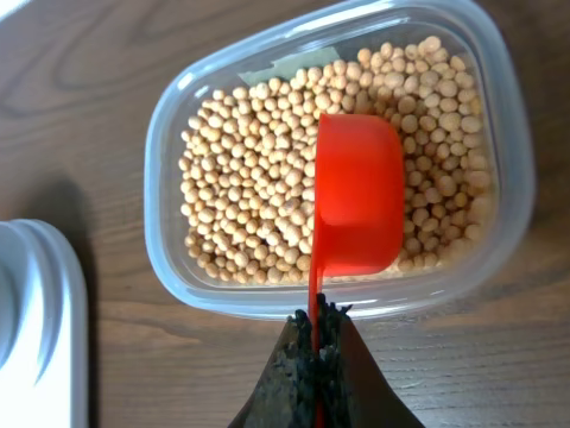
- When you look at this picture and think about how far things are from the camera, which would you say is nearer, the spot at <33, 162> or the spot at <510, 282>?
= spot at <510, 282>
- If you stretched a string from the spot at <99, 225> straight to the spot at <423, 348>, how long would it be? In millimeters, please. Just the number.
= 258
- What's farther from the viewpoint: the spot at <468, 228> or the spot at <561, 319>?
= spot at <561, 319>
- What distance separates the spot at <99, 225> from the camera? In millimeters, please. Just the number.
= 315
